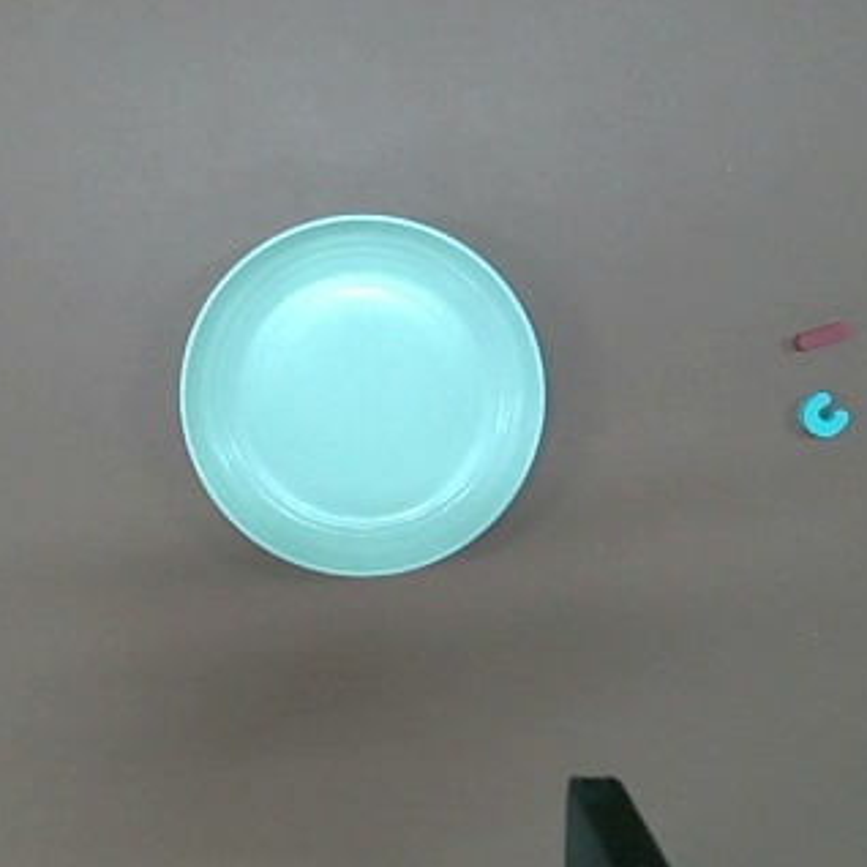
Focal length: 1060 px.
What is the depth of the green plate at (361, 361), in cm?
57.7
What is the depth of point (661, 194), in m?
0.581
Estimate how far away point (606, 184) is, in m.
0.582
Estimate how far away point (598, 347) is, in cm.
59.0
